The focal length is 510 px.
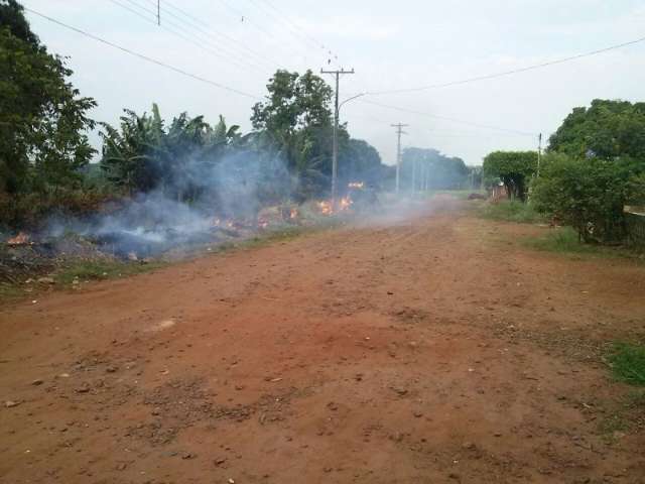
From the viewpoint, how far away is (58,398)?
4652 millimetres

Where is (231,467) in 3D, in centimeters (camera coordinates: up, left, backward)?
(-159, 64, -359)

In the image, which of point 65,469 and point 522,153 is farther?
point 522,153

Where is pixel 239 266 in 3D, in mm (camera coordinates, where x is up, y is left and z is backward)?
(-540, 1817, -11102)

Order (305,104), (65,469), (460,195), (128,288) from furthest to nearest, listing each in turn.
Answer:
(460,195), (305,104), (128,288), (65,469)

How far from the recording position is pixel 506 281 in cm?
961

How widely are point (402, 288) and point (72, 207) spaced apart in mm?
8145

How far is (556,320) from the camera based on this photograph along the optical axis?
7.15 metres

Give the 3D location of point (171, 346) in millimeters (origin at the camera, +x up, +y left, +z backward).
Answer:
(-1222, 1766, -5953)

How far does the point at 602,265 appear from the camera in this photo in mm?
11555

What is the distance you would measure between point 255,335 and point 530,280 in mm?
5932

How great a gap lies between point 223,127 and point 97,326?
1207cm

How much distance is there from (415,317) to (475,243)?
8844mm

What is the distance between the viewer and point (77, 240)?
440 inches

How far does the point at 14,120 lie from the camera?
10648 mm

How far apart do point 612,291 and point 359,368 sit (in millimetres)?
5929

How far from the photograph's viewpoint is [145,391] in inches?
189

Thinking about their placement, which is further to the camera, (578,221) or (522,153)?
(522,153)

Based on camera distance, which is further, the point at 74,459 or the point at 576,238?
the point at 576,238

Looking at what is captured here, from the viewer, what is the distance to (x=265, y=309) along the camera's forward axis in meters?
7.47

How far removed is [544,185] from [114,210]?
12.2 metres

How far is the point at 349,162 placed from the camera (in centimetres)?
3394

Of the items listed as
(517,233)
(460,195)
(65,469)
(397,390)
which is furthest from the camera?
(460,195)
